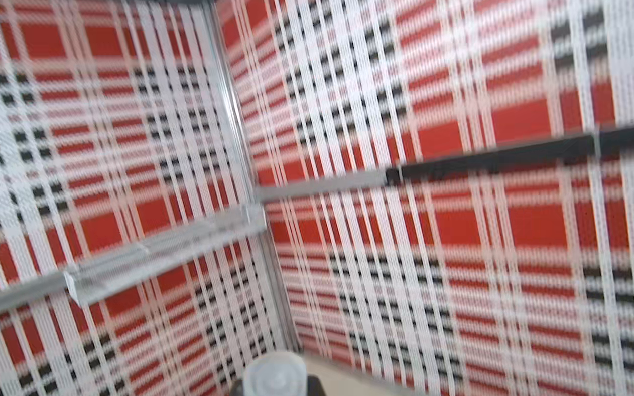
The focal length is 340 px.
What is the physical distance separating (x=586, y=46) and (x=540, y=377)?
18.91 inches

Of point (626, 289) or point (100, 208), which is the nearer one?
point (626, 289)

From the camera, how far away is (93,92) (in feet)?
2.181

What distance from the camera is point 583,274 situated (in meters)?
0.527

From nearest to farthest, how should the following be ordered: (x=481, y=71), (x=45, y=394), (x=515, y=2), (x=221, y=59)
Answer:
1. (x=515, y=2)
2. (x=481, y=71)
3. (x=45, y=394)
4. (x=221, y=59)

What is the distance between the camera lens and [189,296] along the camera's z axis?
794 millimetres

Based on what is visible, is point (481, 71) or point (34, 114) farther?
point (34, 114)

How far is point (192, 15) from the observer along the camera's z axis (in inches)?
33.21

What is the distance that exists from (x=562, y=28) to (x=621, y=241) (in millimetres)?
267

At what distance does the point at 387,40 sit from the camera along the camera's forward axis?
599 millimetres

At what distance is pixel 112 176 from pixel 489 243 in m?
0.737

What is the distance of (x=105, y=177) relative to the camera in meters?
0.671

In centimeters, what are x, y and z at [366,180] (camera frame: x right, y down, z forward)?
(9.2, -3.1, 67.9)

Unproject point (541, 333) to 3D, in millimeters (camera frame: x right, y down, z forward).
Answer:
(358, 206, 586)

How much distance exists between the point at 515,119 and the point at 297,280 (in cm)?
63.0

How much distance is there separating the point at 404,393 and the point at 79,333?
687mm

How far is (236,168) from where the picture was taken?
915 mm

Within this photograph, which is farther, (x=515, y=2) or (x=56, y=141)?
(x=56, y=141)

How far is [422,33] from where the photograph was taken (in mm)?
562

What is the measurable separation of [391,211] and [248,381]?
2.073 ft

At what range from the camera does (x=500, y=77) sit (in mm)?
515

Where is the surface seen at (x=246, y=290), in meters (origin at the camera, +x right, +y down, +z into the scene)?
(-0.199, 0.242, 0.919)

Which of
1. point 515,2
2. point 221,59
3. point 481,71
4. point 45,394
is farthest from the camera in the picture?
point 221,59
